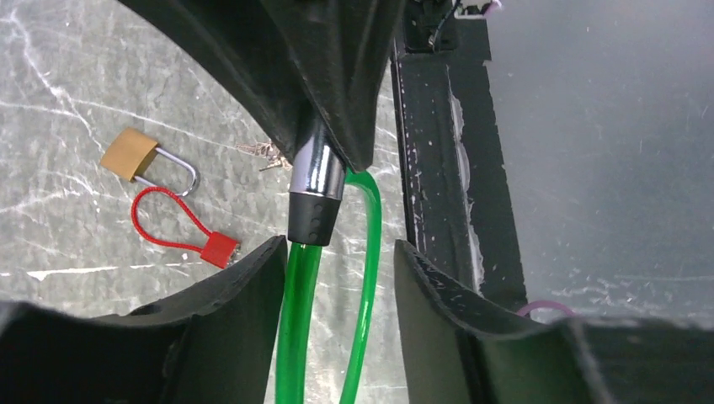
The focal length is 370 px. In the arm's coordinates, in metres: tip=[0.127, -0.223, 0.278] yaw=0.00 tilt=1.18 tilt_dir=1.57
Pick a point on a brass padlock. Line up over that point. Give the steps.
Brass padlock: at (132, 151)
Spot straight below the gripper: (353, 288)
Gap right in the picture ≈ -0.263 m
Gap up in the picture ≈ 0.154 m
Picture right, in the arm's axes = (cos(yaw), sin(yaw)) = (cos(0.00), sin(0.00)) = (1.000, 0.000)
Picture up, in the arm's axes = (-sin(yaw), cos(yaw)) = (0.000, 1.000)
Move = gap right · picture right + gap up · picture up = -0.263 · (1.000, 0.000) + 0.154 · (0.000, 1.000) = (-0.263, 0.154) m
New position = tip + move = (0.127, -0.223) + (-0.263, 0.154) = (-0.136, -0.069) m
Distance to move = √((-0.263)² + 0.154²) = 0.305 m
Lined up to begin with (within 0.02 m)? 0.305 ≥ 0.02, so no
